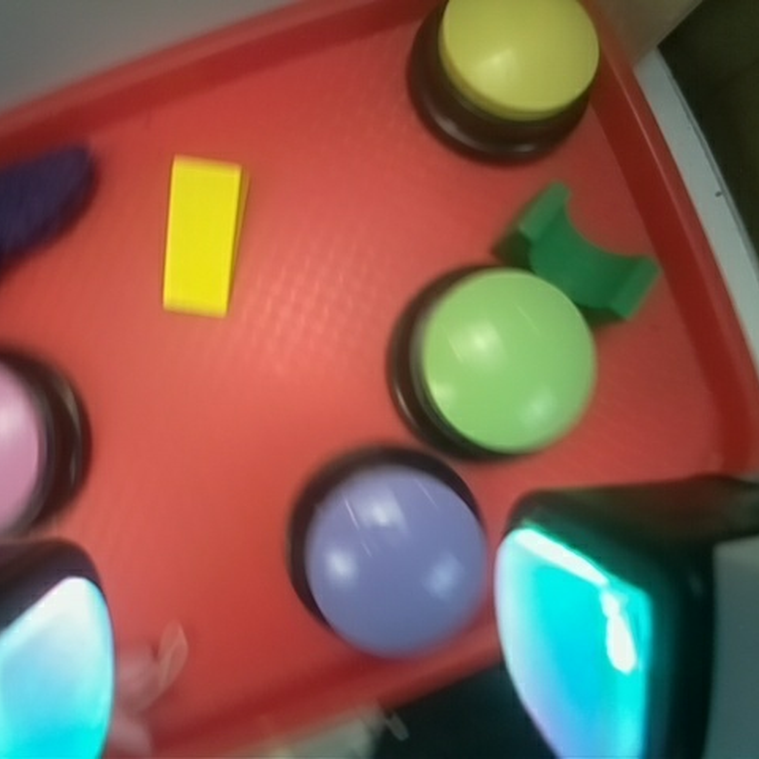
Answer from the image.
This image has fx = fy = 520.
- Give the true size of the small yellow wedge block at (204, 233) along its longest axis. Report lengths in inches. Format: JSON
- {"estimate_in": 2.5}
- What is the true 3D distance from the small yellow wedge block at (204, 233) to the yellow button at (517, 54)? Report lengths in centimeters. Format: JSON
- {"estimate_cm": 15.0}
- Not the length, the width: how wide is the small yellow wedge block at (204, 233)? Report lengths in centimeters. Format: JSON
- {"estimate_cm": 3.0}
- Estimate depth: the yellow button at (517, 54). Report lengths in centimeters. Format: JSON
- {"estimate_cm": 20.6}
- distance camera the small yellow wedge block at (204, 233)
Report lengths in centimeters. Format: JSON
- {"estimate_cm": 22.1}
